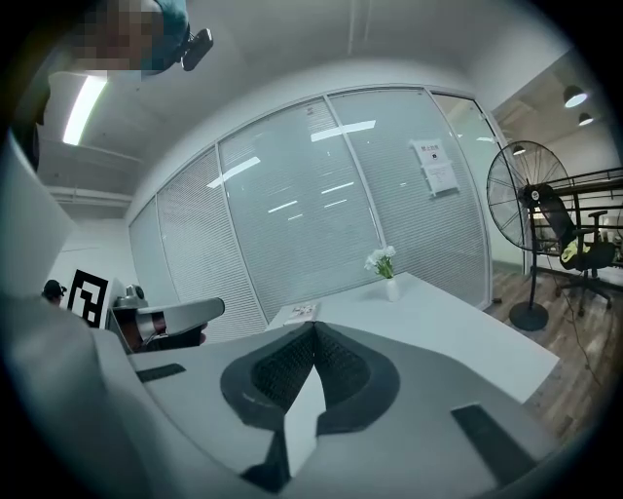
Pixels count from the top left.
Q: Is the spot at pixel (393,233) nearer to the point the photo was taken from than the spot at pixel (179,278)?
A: Yep
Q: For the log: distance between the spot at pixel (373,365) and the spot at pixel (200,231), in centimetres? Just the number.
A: 157.9
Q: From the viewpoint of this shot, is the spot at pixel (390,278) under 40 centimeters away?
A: Nope
